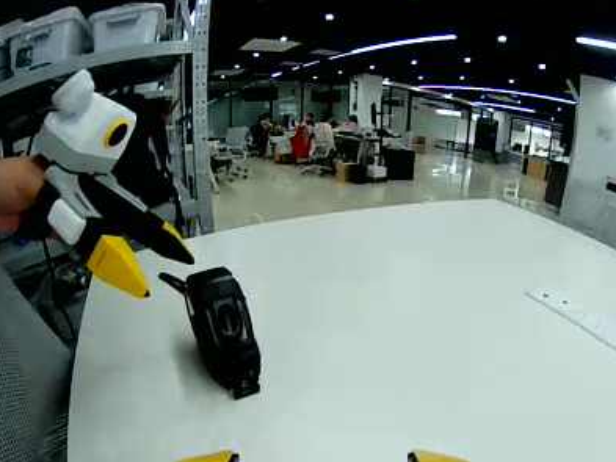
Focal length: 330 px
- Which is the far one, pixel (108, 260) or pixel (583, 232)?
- Pixel (583, 232)
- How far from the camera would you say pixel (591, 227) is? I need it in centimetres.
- About 76.1 cm
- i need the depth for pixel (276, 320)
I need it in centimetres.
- About 34.5 cm
